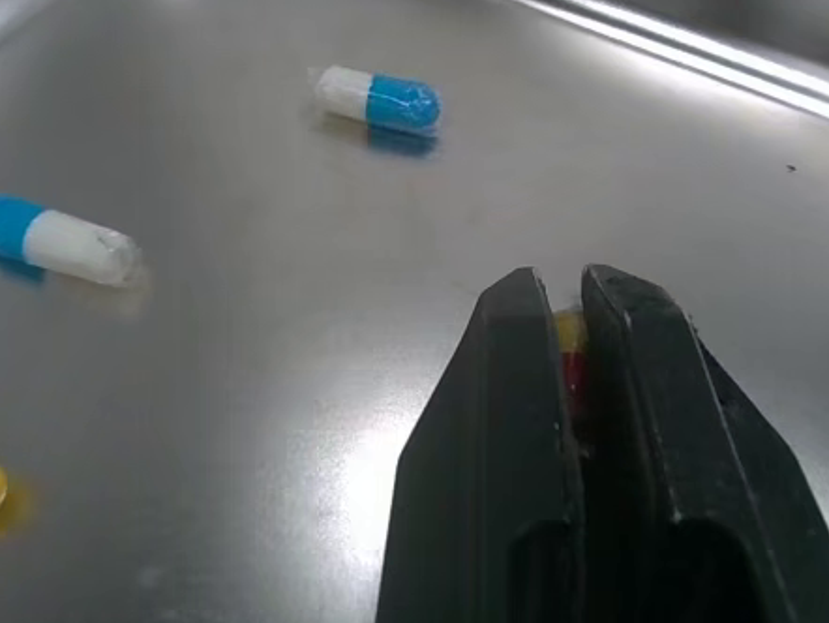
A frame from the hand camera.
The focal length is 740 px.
Operator: Quick question, how long is the blue-white capsule at column 400, row 106?
Robot: It's about 2.0 cm long.
Operator: distance from camera to the blue-white capsule at column 400, row 106?
Robot: About 11.5 cm from the camera.
